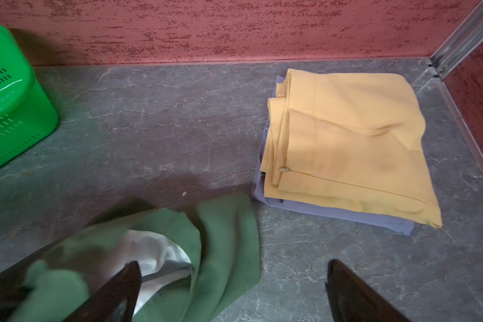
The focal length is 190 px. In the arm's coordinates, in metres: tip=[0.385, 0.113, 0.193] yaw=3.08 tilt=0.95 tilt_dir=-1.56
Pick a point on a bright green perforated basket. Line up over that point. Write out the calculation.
Bright green perforated basket: at (9, 113)
Spot straight below the gripper: (245, 274)
Error right in the image ~ -0.362 m
Error up in the image ~ 0.204 m
Image right, in the arm's axes = (cos(yaw), sin(yaw)) = (cos(3.08), sin(3.08)) = (-0.998, 0.062)
Image up, in the arm's axes = (-sin(yaw), cos(yaw)) = (-0.062, -0.998)
Move = error right * image right + error up * image up = -0.362 * (-0.998, 0.062) + 0.204 * (-0.062, -0.998) = (0.349, -0.226) m
Goal = tip + move = (0.385, 0.113) + (0.349, -0.226) = (0.734, -0.113) m
Length of the move = sqrt(0.349**2 + (-0.226)**2) = 0.416 m
Lined up before moving (within 0.02 m)? 0.416 >= 0.02, so no
